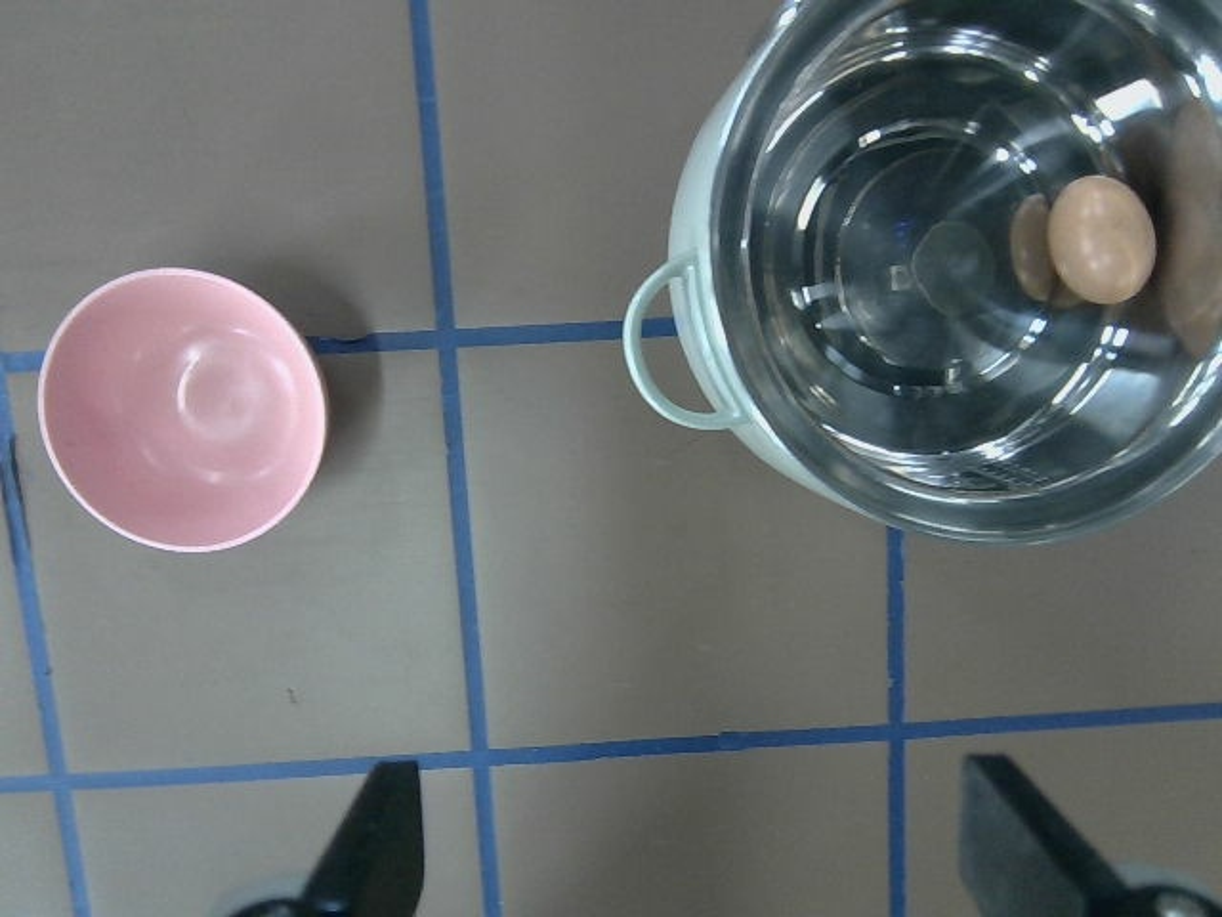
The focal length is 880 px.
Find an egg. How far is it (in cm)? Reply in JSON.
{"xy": [1100, 230], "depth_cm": 39.4}
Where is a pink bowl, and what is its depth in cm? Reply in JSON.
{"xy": [180, 390], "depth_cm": 46.1}
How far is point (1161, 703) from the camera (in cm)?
51.1
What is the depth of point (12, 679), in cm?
49.1
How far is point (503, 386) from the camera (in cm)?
47.3
